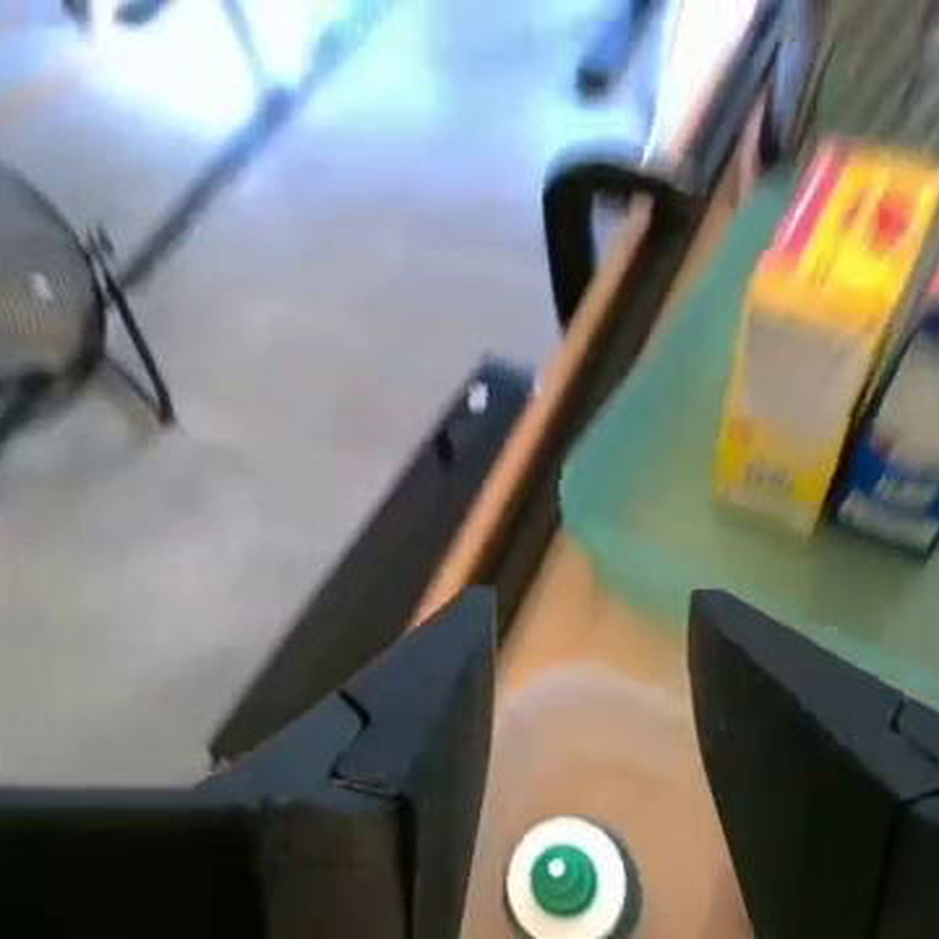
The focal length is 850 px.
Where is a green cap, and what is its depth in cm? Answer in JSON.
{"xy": [564, 872], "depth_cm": 18.8}
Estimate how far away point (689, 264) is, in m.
0.407
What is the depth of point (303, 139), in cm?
191.4
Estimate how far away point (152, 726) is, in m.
1.198
